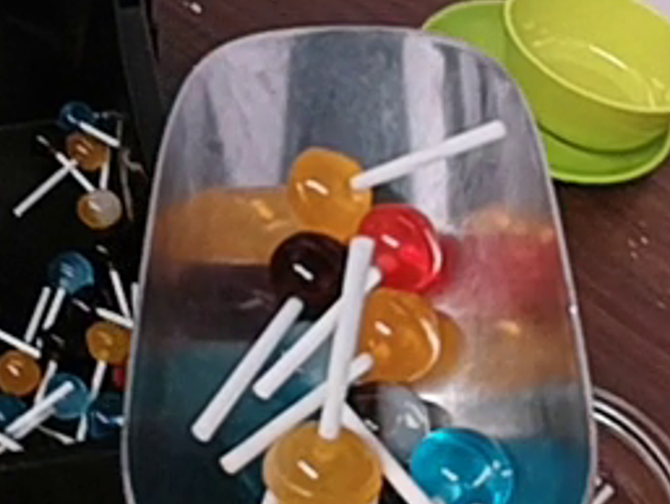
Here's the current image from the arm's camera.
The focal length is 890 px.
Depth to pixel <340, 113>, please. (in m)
0.145 metres

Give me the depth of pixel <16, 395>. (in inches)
10.0 inches

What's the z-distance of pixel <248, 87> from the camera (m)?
0.142 metres

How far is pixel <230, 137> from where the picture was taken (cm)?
13.8 centimetres

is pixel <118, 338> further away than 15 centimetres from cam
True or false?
true

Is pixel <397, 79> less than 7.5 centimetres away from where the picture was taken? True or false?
false

